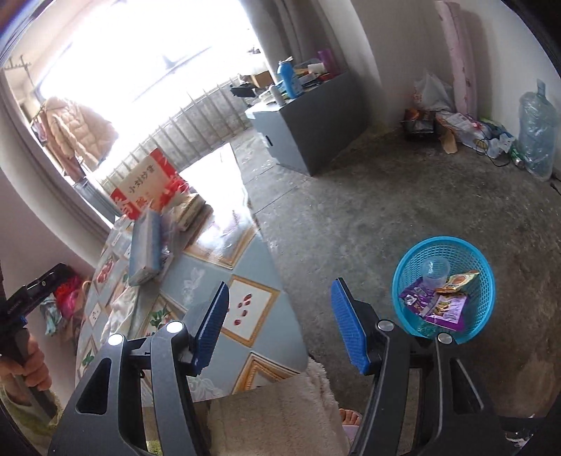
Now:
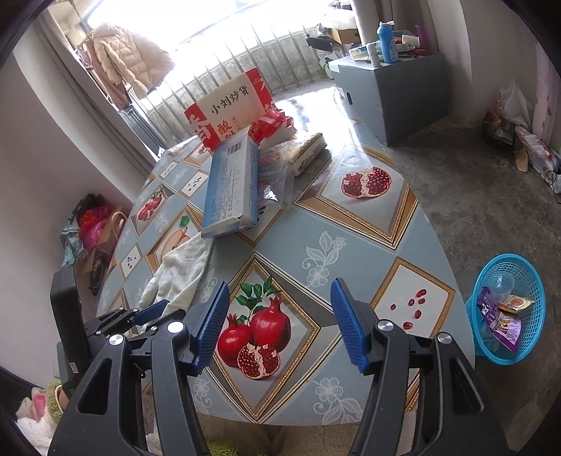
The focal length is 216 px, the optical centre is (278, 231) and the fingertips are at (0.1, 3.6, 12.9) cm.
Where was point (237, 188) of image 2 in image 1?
[143, 248]
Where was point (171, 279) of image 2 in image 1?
[117, 319]
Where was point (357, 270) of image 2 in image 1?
[209, 289]
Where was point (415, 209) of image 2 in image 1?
[253, 237]
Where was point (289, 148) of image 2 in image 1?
[174, 211]
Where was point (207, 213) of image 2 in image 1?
[131, 268]
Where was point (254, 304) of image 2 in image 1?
[158, 323]
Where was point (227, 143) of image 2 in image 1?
[141, 215]
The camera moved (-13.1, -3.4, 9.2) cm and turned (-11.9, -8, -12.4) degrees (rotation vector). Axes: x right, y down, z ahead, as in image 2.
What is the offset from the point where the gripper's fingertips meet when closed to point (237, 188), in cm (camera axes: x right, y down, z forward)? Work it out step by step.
In image 1: (143, 248)
Lens distortion: too large to triangulate
Depth by eye ≈ 25.2 cm
Right of the camera ≈ -4.9 cm
Down from the camera ≈ -5.2 cm
Offset = (right, down, depth) − fingertips = (-4.9, -5.2, 25.2) − (0.1, 3.6, 12.9) = (-5.0, -8.8, 12.3) cm
Between the fingers? no
